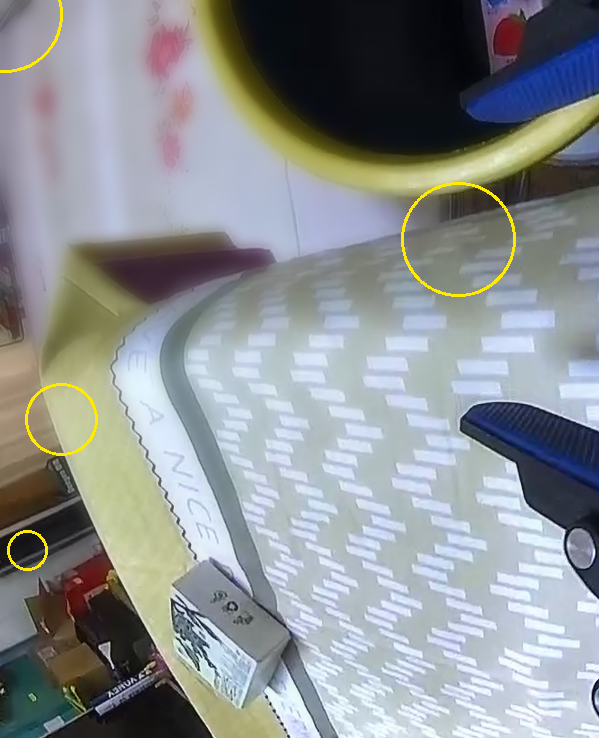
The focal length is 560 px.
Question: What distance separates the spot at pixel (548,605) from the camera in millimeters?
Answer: 174 millimeters

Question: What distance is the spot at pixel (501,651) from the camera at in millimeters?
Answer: 198 millimeters

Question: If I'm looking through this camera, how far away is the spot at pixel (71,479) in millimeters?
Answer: 2562 millimeters

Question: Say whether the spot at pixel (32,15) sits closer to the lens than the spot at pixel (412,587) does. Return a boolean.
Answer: false

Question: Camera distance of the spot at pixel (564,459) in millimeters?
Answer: 84 millimeters

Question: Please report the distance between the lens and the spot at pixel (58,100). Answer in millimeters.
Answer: 1395 millimeters

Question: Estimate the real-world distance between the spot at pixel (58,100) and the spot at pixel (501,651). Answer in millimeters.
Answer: 1688 millimeters

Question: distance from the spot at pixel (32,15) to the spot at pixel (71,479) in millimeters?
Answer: 2050 millimeters

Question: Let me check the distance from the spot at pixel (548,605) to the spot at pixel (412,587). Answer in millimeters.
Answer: 61 millimeters

